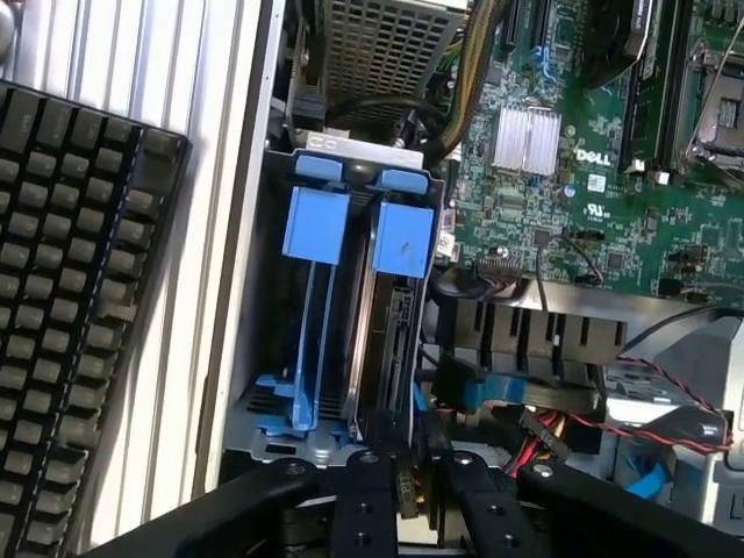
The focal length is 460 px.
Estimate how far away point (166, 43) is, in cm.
31.8
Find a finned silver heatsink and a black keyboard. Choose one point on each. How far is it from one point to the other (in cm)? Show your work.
Finned silver heatsink: at (528, 133), depth ≈ 31.4 cm
Black keyboard: at (91, 177), depth ≈ 28.2 cm
Difference across the image ≈ 28.5 cm
Depth difference = 31.4 − 28.2 = 3.2 cm
Straight-line distance = √(difference across the image² + depth difference²) = √(28.5² + 3.2²) = 28.7 cm
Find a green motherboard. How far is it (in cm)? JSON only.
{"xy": [646, 220], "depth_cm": 33.4}
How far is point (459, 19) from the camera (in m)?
0.171
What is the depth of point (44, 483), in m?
0.283
